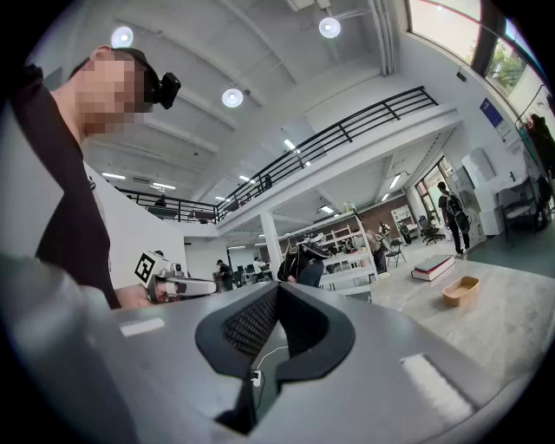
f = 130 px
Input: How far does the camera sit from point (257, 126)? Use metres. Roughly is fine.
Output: The depth is 4.38 metres.
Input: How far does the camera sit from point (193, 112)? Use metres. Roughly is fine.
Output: The depth is 3.42 metres.
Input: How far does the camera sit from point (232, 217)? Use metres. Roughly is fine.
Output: The depth is 4.05 metres.
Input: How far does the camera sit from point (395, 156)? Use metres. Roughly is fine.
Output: The depth is 2.25 metres.
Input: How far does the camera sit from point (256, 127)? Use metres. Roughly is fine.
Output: The depth is 4.40 metres.
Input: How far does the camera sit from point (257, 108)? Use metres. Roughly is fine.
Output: The depth is 4.10 metres.
